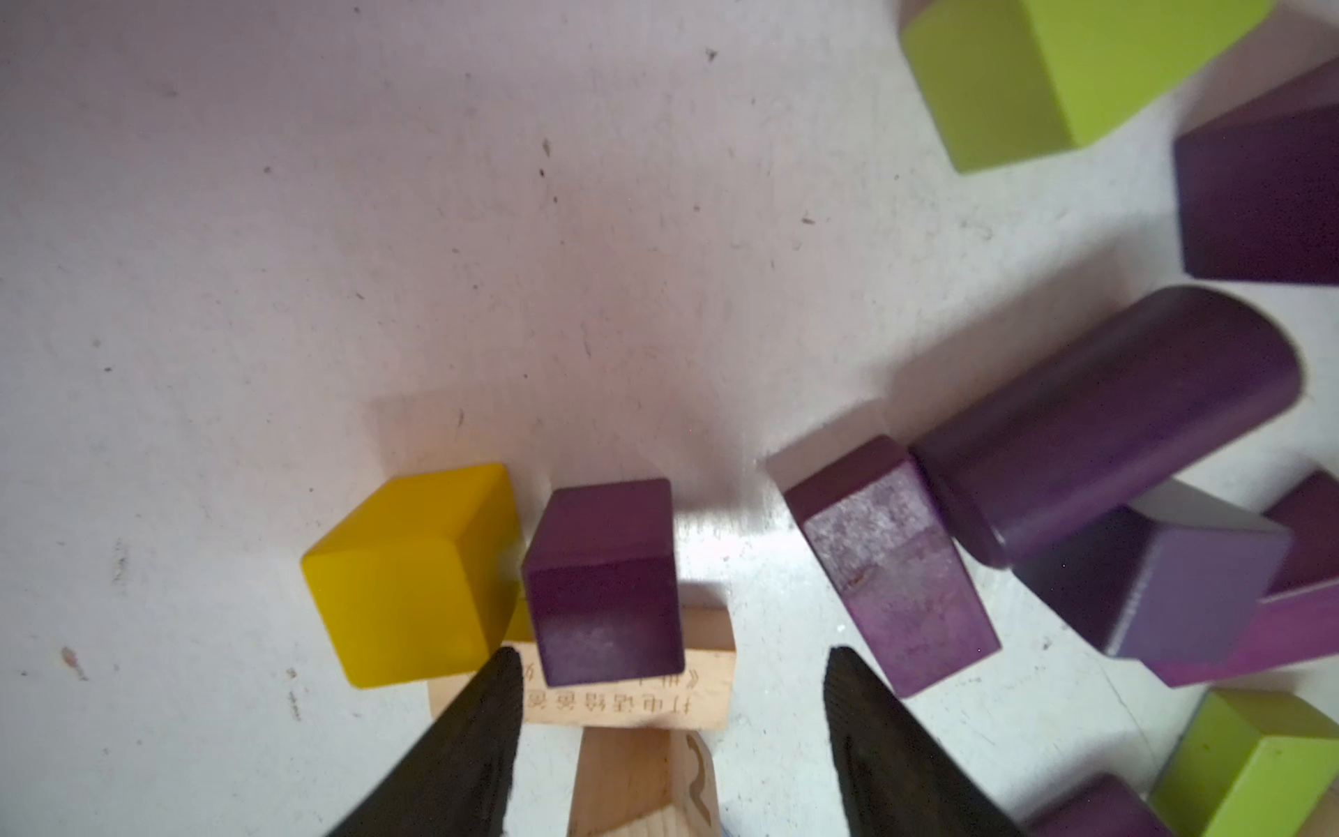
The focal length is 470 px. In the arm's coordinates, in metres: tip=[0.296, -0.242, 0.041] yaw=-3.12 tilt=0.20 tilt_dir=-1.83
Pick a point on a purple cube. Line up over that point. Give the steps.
Purple cube: at (602, 579)
Going straight down, the gripper lands at: (672, 676)
Offset right in the image ≈ -0.013 m
Offset up in the image ≈ 0.022 m
Image right, in the arm's axes = (cos(yaw), sin(yaw)) = (cos(-3.12), sin(-3.12)) = (-1.000, -0.022)
Image up, in the arm's axes = (-sin(yaw), cos(yaw)) = (0.022, -1.000)
Move = offset right * image right + offset up * image up = -0.013 * (-1.000, -0.022) + 0.022 * (0.022, -1.000) = (0.013, -0.022) m
Target = tip + move = (0.296, -0.242) + (0.013, -0.022) = (0.309, -0.264) m
Distance to move = sqrt(0.013^2 + (-0.022)^2) = 0.026 m
Lined up before the move (within 0.02 m)? 0.026 >= 0.02, so no
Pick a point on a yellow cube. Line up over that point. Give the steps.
Yellow cube: at (413, 572)
Going straight down, the gripper lands at: (672, 676)
Offset right in the image ≈ -0.047 m
Offset up in the image ≈ 0.024 m
Image right, in the arm's axes = (cos(yaw), sin(yaw)) = (cos(-3.12), sin(-3.12)) = (-1.000, -0.022)
Image up, in the arm's axes = (-sin(yaw), cos(yaw)) = (0.022, -1.000)
Move = offset right * image right + offset up * image up = -0.047 * (-1.000, -0.022) + 0.024 * (0.022, -1.000) = (0.048, -0.023) m
Target = tip + move = (0.296, -0.242) + (0.048, -0.023) = (0.344, -0.265) m
Distance to move = sqrt(0.048^2 + (-0.023)^2) = 0.053 m
Lined up before the move (within 0.02 m)? 0.053 >= 0.02, so no
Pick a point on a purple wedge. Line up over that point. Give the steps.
Purple wedge: at (891, 566)
Going straight down, the gripper lands at: (672, 676)
Offset right in the image ≈ 0.050 m
Offset up in the image ≈ 0.014 m
Image right, in the arm's axes = (cos(yaw), sin(yaw)) = (cos(-3.12), sin(-3.12)) = (-1.000, -0.022)
Image up, in the arm's axes = (-sin(yaw), cos(yaw)) = (0.022, -1.000)
Move = offset right * image right + offset up * image up = 0.050 * (-1.000, -0.022) + 0.014 * (0.022, -1.000) = (-0.050, -0.015) m
Target = tip + move = (0.296, -0.242) + (-0.050, -0.015) = (0.246, -0.257) m
Distance to move = sqrt((-0.050)^2 + (-0.015)^2) = 0.052 m
Lined up before the move (within 0.02 m)? 0.052 >= 0.02, so no
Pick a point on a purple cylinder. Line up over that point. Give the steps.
Purple cylinder: at (1109, 413)
Going straight down, the gripper lands at: (672, 676)
Offset right in the image ≈ 0.081 m
Offset up in the image ≈ 0.050 m
Image right, in the arm's axes = (cos(yaw), sin(yaw)) = (cos(-3.12), sin(-3.12)) = (-1.000, -0.022)
Image up, in the arm's axes = (-sin(yaw), cos(yaw)) = (0.022, -1.000)
Move = offset right * image right + offset up * image up = 0.081 * (-1.000, -0.022) + 0.050 * (0.022, -1.000) = (-0.080, -0.052) m
Target = tip + move = (0.296, -0.242) + (-0.080, -0.052) = (0.216, -0.294) m
Distance to move = sqrt((-0.080)^2 + (-0.052)^2) = 0.095 m
Lined up before the move (within 0.02 m)? 0.095 >= 0.02, so no
